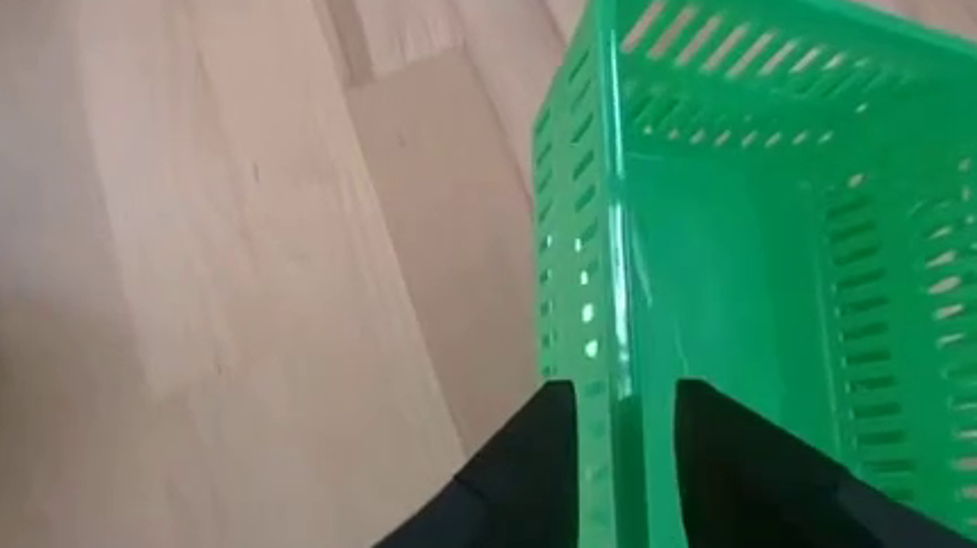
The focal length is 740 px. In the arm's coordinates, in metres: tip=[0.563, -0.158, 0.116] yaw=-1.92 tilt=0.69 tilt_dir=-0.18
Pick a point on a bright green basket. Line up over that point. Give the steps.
Bright green basket: pixel (800, 244)
Going straight down, the gripper lands at: (634, 421)
Error right in the picture ≈ 0.041 m
Error up in the picture ≈ 0.056 m
Picture right, in the arm's axes = (cos(yaw), sin(yaw)) = (cos(-1.92), sin(-1.92)) = (-0.342, -0.940)
Picture up, in the arm's axes = (-sin(yaw), cos(yaw)) = (0.940, -0.342)
Move = error right × picture right + error up × picture up = 0.041 × (-0.342, -0.940) + 0.056 × (0.940, -0.342) = (0.039, -0.058) m
Target = tip + move = (0.563, -0.158) + (0.039, -0.058) = (0.602, -0.216) m
Distance to move = √(0.039² + (-0.058)²) = 0.070 m
Already lined up (within 0.02 m)? 0.070 ≥ 0.02, so no
